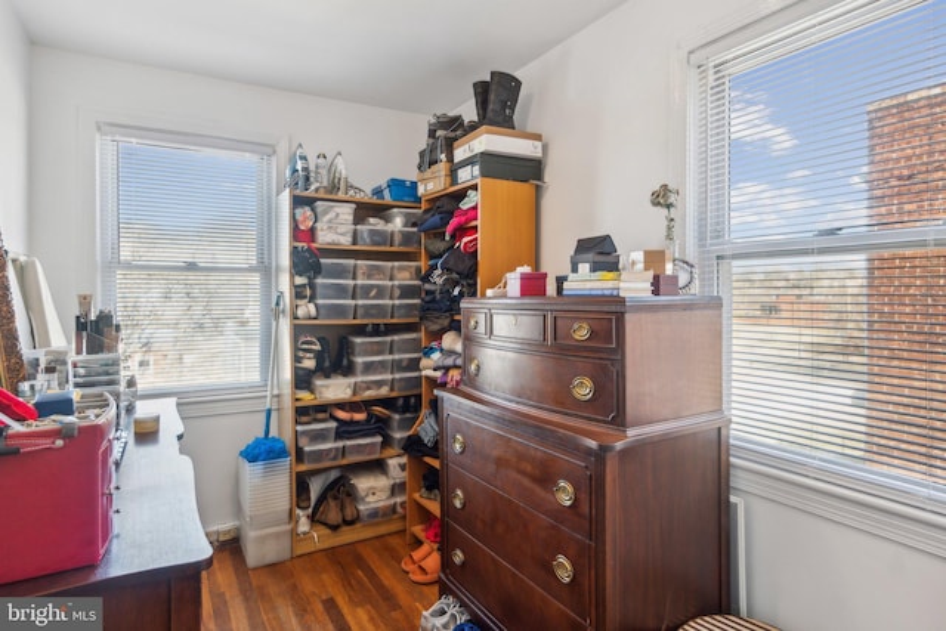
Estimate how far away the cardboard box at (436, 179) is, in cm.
280.2
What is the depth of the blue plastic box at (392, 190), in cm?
313.5
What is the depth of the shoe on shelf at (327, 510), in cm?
297.1
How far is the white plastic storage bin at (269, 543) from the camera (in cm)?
275.0
